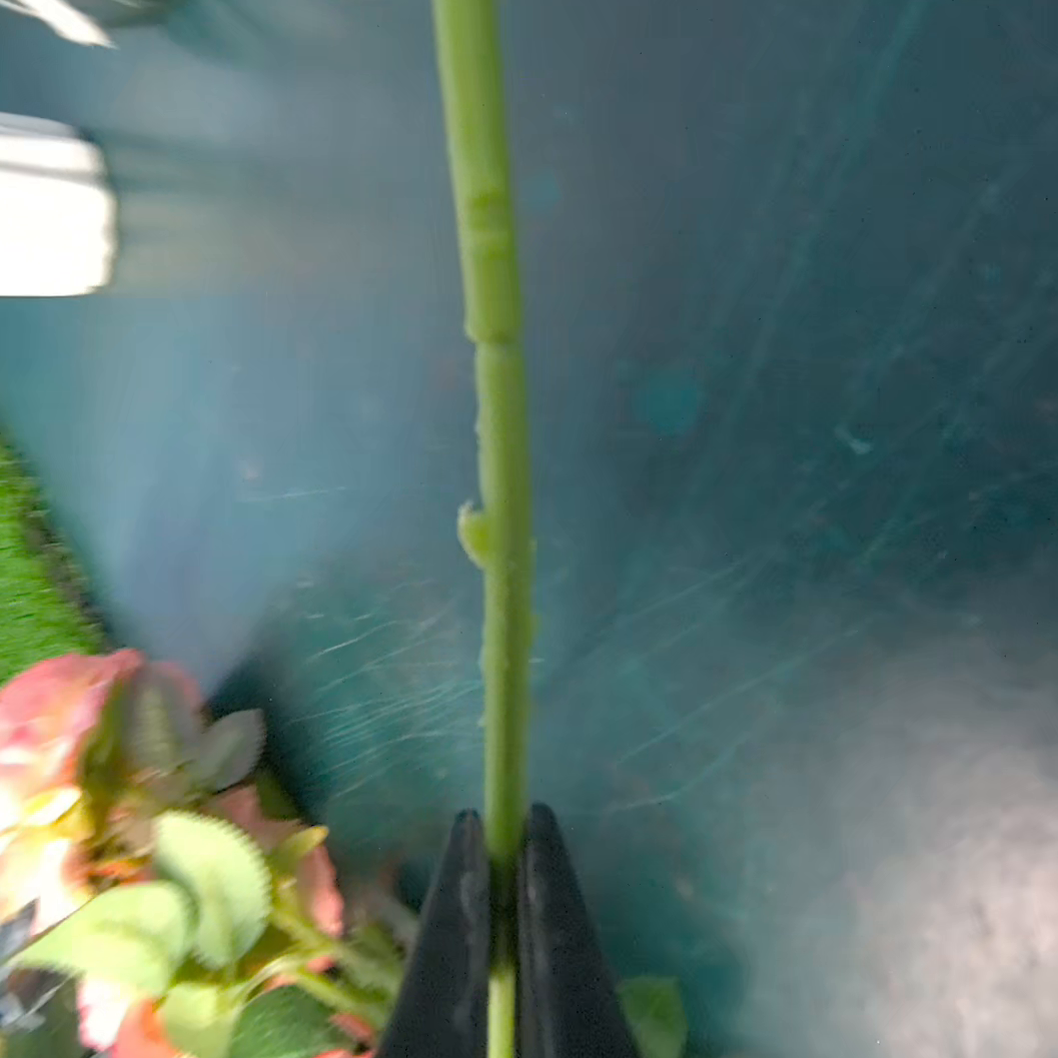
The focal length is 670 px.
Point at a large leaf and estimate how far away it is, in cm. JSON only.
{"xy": [204, 854], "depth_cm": 18.9}
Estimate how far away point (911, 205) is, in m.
0.098
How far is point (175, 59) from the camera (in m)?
0.213
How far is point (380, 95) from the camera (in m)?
0.161
